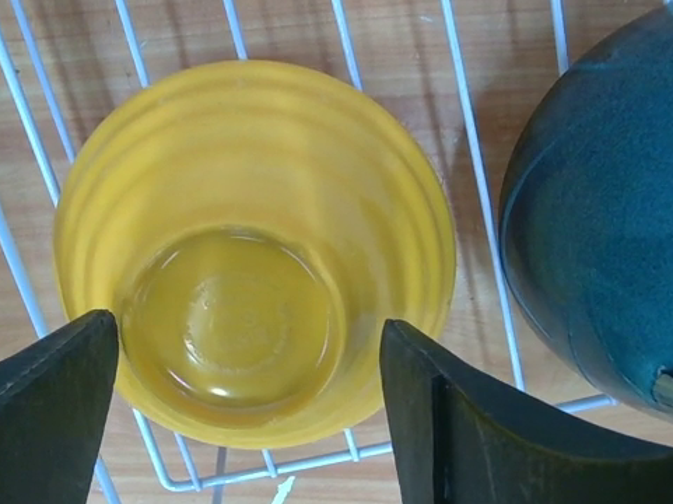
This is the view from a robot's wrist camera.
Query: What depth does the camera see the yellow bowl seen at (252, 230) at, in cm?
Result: Approximately 13.7 centimetres
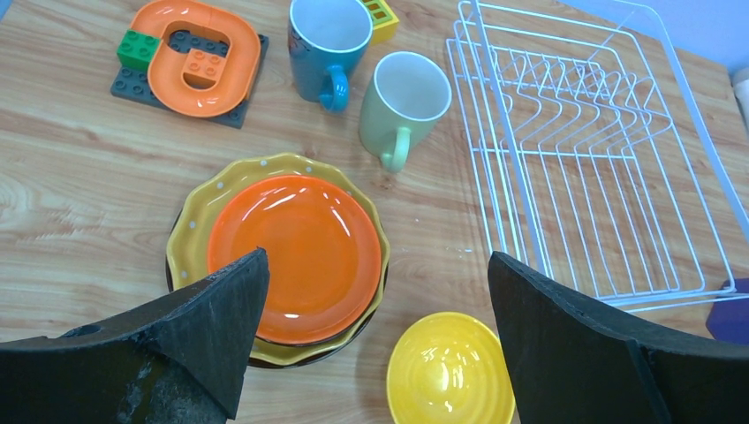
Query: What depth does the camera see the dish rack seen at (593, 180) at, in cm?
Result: Approximately 54.4 centimetres
